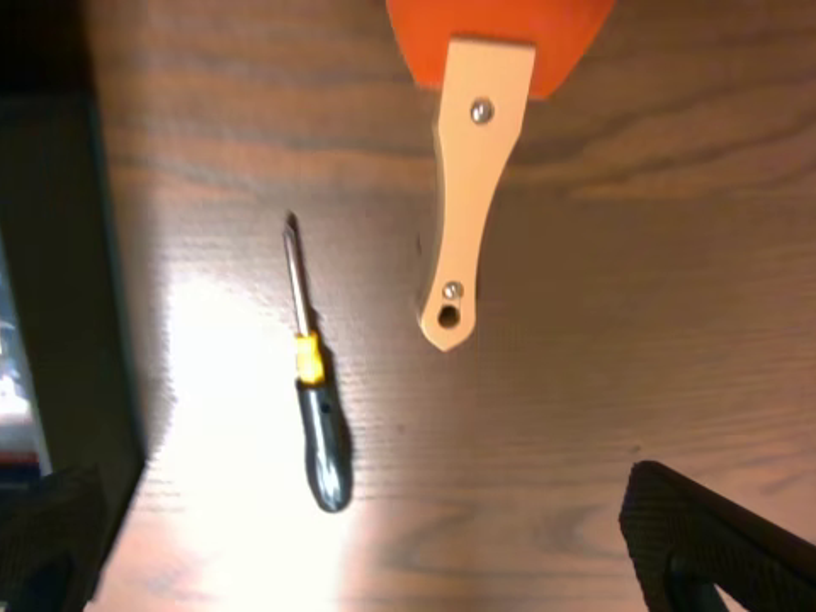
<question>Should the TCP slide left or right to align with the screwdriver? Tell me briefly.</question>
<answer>In the photo, the screwdriver is found to the left of the gripper.</answer>
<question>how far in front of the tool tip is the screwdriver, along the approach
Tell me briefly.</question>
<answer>To be level with the screwdriver, the gripper must still advance 14.1 cm.</answer>
